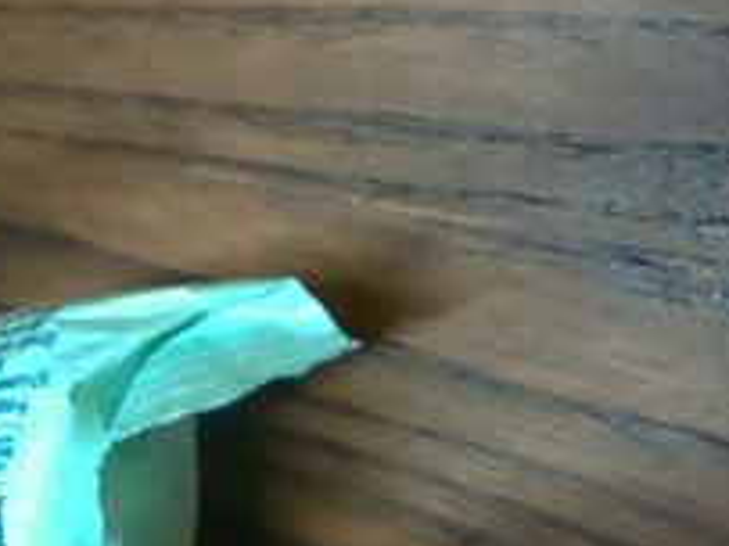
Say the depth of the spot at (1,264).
It's roughly 126 millimetres from the lens.

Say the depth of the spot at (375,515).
It's roughly 111 millimetres from the lens.

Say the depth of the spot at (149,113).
It's roughly 116 millimetres from the lens.

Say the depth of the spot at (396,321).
It's roughly 109 millimetres from the lens.

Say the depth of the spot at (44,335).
It's roughly 88 millimetres from the lens.

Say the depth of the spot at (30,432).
It's roughly 81 millimetres from the lens.

